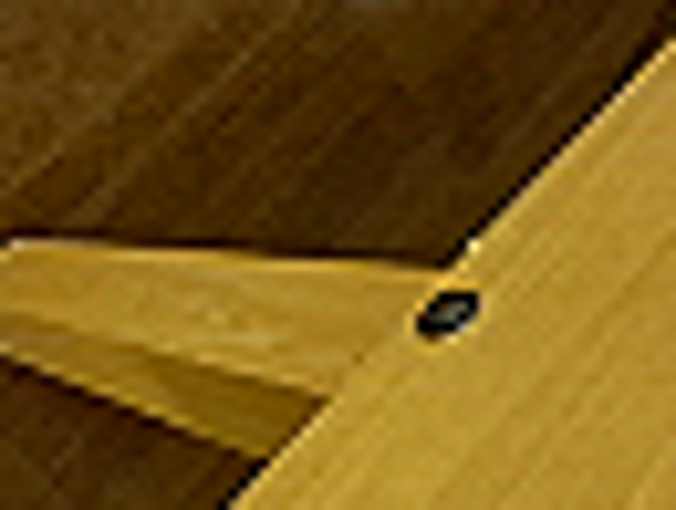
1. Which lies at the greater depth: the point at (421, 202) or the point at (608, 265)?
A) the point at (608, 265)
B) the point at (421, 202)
B) the point at (421, 202)
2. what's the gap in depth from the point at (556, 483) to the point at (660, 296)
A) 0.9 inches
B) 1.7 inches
B) 1.7 inches
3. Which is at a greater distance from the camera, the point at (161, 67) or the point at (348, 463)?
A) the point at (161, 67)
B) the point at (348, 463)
A) the point at (161, 67)
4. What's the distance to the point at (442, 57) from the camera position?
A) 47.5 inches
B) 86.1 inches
A) 47.5 inches
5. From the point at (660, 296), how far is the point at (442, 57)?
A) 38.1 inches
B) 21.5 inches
A) 38.1 inches
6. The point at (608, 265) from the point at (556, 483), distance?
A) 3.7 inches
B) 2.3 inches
A) 3.7 inches
